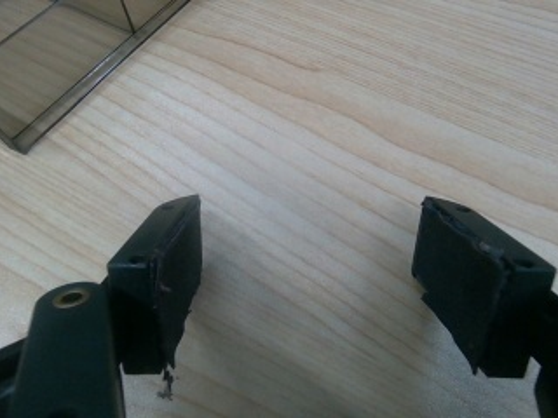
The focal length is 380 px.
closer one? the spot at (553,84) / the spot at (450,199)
The spot at (450,199)
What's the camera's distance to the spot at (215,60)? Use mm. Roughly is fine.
150 mm
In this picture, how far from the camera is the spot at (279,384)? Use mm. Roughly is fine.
94 mm
